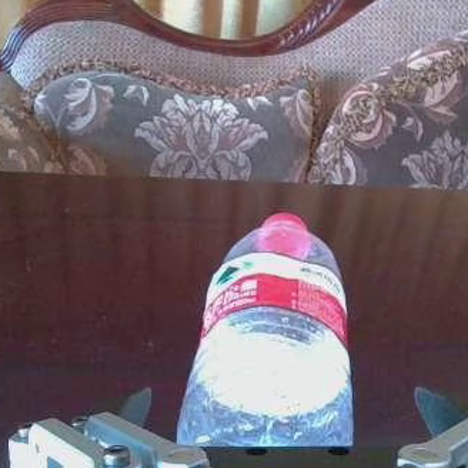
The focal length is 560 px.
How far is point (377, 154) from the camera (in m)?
1.411
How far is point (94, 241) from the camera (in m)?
0.381
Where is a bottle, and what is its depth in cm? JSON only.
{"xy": [268, 383], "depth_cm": 20.1}
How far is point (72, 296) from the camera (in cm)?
32.8
